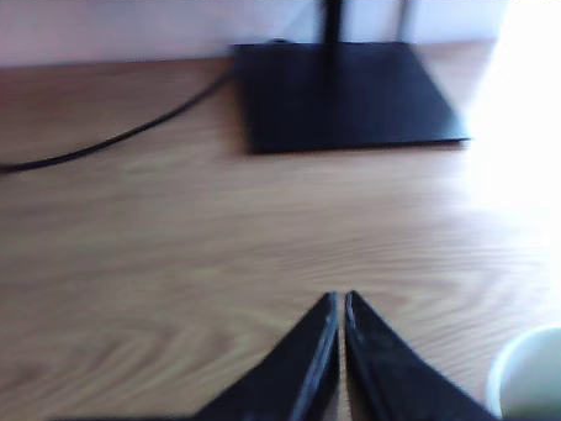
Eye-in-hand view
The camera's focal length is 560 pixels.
pixel 254,315 z-depth: 31.5cm.
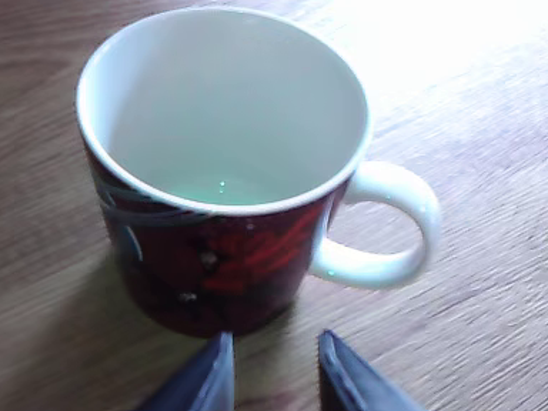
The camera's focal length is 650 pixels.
the dark red mug @ 223,170 z-depth: 24.9cm.
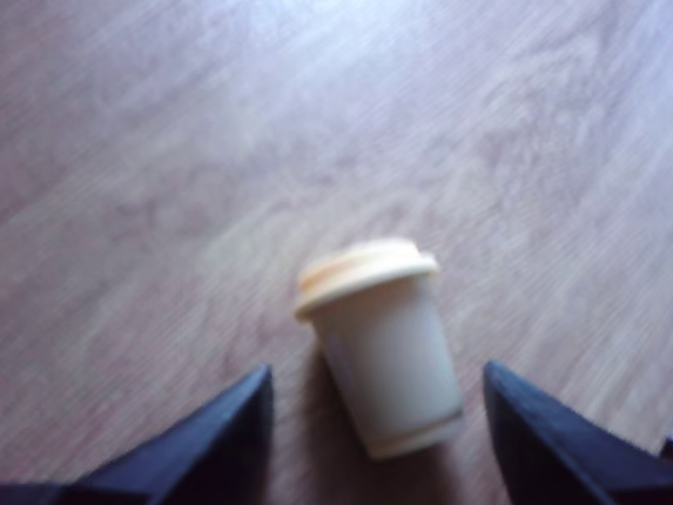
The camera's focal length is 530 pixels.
pixel 29,0 z-depth: 19.2cm.
